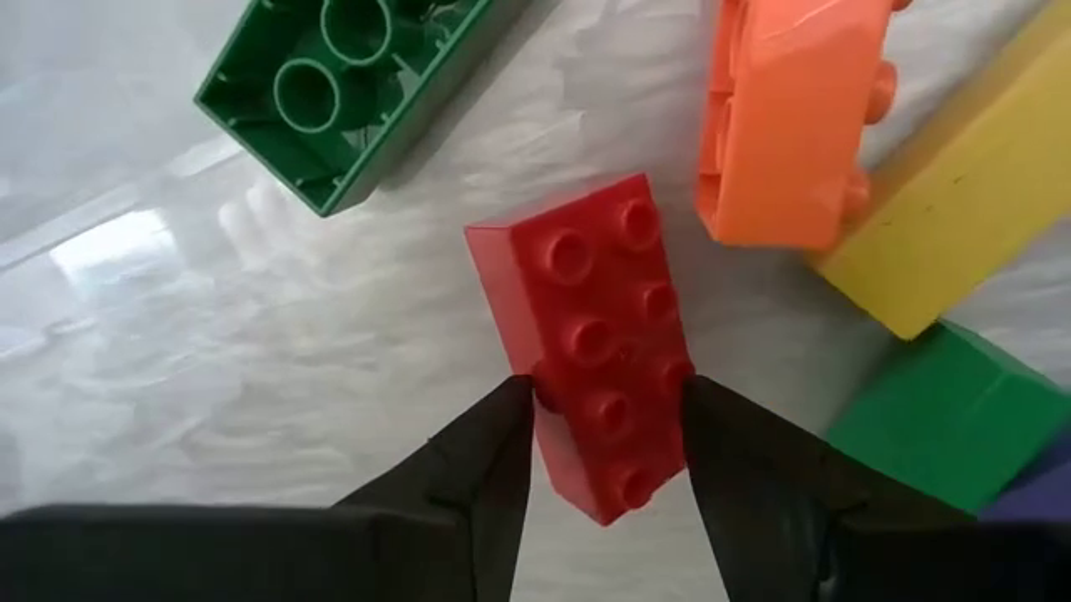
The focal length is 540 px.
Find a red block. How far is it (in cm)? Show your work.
Pixel: (596, 341)
Edge pixels: (532, 377), (682, 330)
Size in pixels = sqrt((682 - 532)^2 + (377 - 330)^2) = 157 px
True size ≈ 3.0 cm
Distance from the camera = focal length * true size / size in pixels = 540 * 3.0 / 157 = 10.3 cm
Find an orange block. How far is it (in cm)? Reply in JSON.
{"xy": [804, 116], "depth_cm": 8.2}
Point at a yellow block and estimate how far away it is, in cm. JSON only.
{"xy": [946, 199], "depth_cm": 9.3}
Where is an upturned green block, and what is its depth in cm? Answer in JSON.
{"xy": [343, 84], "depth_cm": 9.6}
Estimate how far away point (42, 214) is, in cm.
13.9
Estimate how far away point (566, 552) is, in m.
0.15
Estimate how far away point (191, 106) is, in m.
0.12
